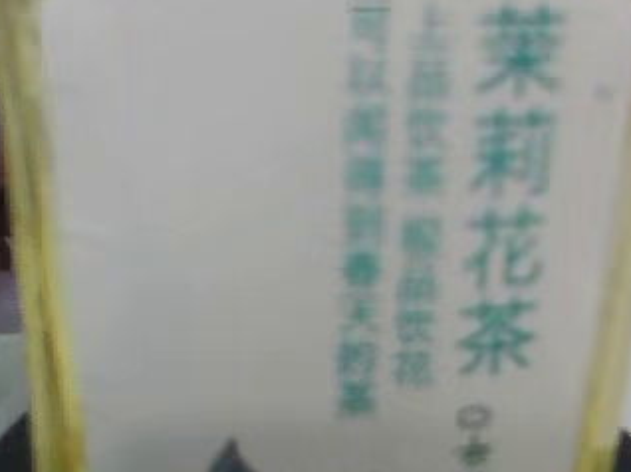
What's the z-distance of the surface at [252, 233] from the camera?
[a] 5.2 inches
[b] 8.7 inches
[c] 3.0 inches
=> [c] 3.0 inches
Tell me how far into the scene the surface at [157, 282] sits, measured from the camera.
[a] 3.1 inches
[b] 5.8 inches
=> [a] 3.1 inches
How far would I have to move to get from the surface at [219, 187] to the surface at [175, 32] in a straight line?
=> 0.5 inches
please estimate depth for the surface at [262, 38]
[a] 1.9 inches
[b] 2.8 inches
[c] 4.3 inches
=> [b] 2.8 inches
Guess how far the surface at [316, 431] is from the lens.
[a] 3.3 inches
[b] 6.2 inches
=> [a] 3.3 inches
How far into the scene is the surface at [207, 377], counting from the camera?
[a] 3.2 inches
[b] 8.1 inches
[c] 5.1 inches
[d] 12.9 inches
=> [a] 3.2 inches
